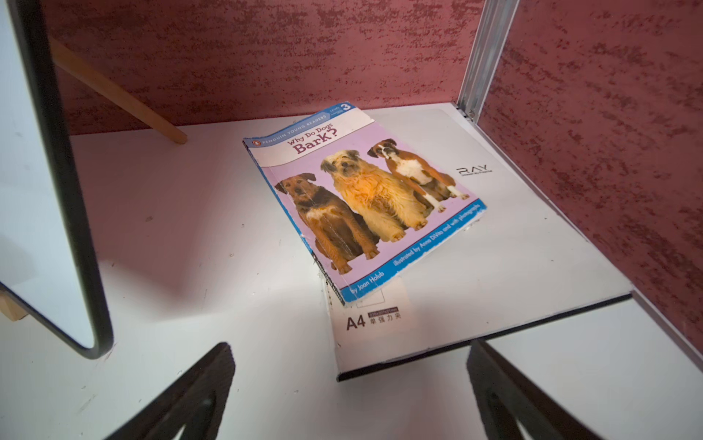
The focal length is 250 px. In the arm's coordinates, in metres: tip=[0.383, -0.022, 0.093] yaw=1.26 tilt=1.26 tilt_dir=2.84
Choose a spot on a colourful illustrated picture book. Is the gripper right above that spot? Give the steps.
Colourful illustrated picture book: pixel (372, 205)
Spot straight below the gripper: (354, 405)
Error right in the picture ≈ 0.019 m
Error up in the picture ≈ 0.138 m
Picture right, in the arm's axes = (cos(yaw), sin(yaw)) = (cos(1.26), sin(1.26)) = (0.306, 0.952)
Picture up, in the arm's axes = (-sin(yaw), cos(yaw)) = (-0.952, 0.306)
Move = error right * picture right + error up * picture up = 0.019 * (0.306, 0.952) + 0.138 * (-0.952, 0.306) = (-0.126, 0.060) m
Target = tip + move = (0.383, -0.022) + (-0.126, 0.060) = (0.257, 0.038) m
Length of the move = sqrt((-0.126)^2 + 0.060^2) = 0.140 m
Lined up (within 0.02 m)? 0.140 >= 0.02, so no
